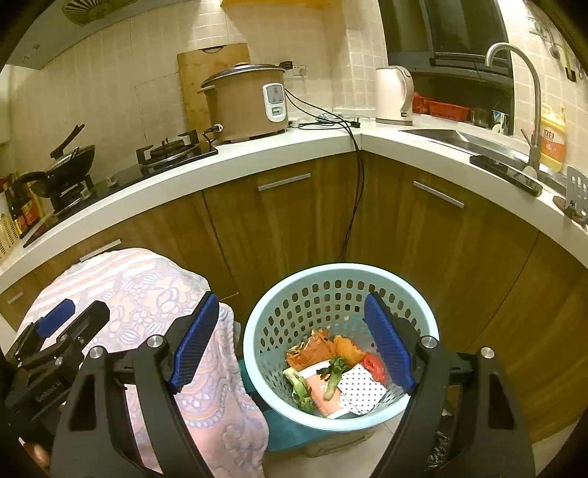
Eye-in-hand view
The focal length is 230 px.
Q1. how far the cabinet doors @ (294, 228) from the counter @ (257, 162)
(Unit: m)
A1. 0.224

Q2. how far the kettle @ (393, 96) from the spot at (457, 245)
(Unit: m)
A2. 0.593

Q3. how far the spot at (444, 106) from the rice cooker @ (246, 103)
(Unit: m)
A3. 0.829

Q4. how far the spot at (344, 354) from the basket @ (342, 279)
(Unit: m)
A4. 0.148

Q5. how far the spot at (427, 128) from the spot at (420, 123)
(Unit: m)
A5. 0.128

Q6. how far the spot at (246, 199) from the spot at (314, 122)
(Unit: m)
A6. 0.507

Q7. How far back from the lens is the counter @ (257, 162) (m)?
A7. 0.481

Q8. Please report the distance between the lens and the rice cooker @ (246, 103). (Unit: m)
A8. 0.547

